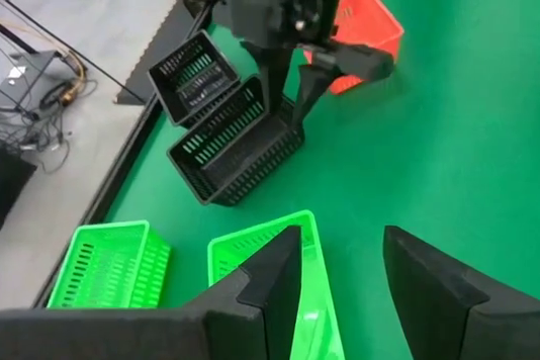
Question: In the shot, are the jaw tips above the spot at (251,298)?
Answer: Yes.

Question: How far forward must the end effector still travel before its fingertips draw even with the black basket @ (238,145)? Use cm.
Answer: 36 cm in the pointing direction.

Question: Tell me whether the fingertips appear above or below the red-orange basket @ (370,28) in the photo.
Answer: In the photo, the fingertips are below the red-orange basket @ (370,28).

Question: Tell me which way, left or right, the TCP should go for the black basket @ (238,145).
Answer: Pretty sure it's left.

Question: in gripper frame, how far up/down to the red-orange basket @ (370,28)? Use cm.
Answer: Move 11 cm up.

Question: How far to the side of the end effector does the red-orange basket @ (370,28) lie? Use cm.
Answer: 7 cm right.

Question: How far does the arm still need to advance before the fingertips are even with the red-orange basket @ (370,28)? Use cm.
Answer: Roughly 41 cm ahead of the tips.

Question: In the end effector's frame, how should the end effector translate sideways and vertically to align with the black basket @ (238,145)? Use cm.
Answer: Move 12 cm left and 5 cm down.

